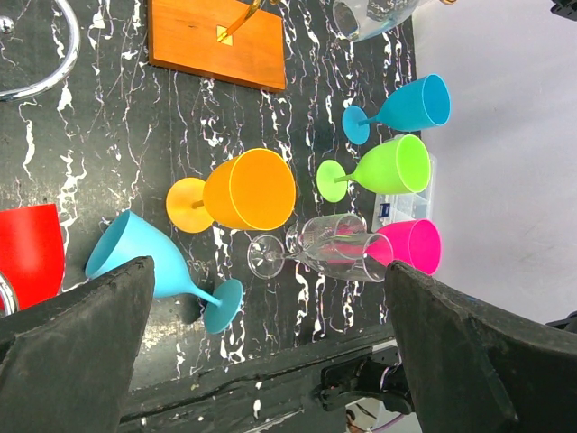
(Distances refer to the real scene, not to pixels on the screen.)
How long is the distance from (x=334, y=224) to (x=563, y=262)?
46.2 centimetres

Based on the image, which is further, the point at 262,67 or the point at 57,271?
the point at 262,67

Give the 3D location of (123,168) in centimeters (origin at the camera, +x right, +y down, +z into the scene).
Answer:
(-20.2, -5.9, 47.0)

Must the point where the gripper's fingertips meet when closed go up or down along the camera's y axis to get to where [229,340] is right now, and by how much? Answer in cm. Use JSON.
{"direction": "down", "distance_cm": 15.6}

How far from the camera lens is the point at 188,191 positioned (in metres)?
0.519

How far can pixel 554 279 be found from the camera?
71.4cm

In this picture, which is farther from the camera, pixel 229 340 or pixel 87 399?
pixel 229 340

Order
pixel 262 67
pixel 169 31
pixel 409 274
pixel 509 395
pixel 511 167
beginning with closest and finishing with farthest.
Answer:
pixel 509 395, pixel 409 274, pixel 169 31, pixel 262 67, pixel 511 167

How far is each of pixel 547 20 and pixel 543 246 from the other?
412 millimetres

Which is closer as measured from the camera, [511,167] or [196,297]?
[196,297]

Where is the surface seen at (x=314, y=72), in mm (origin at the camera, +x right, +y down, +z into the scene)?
(45, -253, 690)

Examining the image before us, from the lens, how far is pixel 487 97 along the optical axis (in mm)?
807

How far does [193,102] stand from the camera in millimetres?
537

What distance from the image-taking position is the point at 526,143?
749 millimetres

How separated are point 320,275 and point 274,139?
0.238m

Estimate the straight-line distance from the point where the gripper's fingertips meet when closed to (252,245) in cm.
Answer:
43.4

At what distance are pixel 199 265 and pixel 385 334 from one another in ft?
1.378

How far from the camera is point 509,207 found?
773 mm

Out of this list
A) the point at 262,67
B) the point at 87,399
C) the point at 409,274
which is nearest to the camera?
the point at 87,399

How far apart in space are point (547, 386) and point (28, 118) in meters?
0.493

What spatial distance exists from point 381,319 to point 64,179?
1.945ft

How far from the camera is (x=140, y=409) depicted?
0.466 meters

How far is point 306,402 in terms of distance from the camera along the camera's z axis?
62.4cm

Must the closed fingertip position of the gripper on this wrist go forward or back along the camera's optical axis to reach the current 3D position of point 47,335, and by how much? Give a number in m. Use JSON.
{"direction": "back", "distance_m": 0.071}

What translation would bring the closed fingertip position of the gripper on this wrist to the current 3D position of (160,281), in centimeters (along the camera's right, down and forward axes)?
(-13.1, 5.2, 27.0)

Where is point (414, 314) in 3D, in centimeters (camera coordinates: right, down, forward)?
(3.8, 3.0, 12.0)

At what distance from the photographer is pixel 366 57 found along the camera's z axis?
2.579ft
